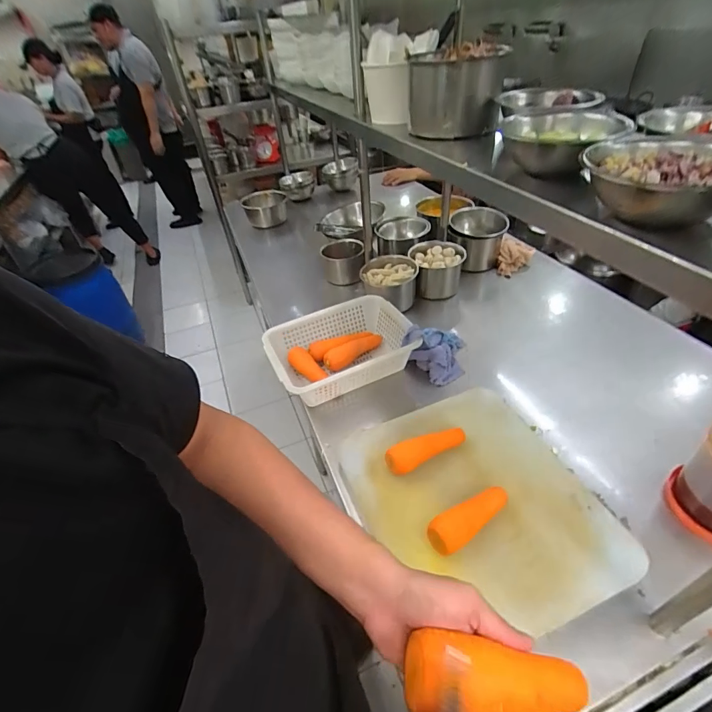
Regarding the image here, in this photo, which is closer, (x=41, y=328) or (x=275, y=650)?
(x=41, y=328)

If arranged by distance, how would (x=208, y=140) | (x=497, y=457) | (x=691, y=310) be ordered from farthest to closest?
(x=208, y=140) > (x=691, y=310) > (x=497, y=457)

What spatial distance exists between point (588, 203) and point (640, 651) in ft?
1.84

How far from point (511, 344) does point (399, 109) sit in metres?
0.56

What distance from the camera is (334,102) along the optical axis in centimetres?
110.0

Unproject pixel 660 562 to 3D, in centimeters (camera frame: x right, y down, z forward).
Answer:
(45.3, 30.7, 59.0)

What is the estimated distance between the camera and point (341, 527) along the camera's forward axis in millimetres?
363

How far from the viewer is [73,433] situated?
211 millimetres

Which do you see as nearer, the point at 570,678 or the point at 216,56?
the point at 570,678

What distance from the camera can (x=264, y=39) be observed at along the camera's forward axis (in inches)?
52.99

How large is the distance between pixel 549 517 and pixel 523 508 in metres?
0.04

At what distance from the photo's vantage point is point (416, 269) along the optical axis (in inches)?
41.43

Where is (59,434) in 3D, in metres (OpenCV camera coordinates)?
(-0.153, 0.041, 0.205)

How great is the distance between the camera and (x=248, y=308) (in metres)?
2.60

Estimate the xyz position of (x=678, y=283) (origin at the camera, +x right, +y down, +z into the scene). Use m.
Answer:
(1.074, -0.241, 1.320)

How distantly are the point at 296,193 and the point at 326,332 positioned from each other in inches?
38.42

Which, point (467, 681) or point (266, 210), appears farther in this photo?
point (266, 210)

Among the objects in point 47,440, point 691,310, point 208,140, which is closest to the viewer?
point 47,440

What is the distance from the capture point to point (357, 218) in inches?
54.66

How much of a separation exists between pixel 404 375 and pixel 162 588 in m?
0.69

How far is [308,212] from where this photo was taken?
173.1 cm

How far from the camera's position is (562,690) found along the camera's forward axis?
0.950 ft

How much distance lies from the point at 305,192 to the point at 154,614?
67.01 inches
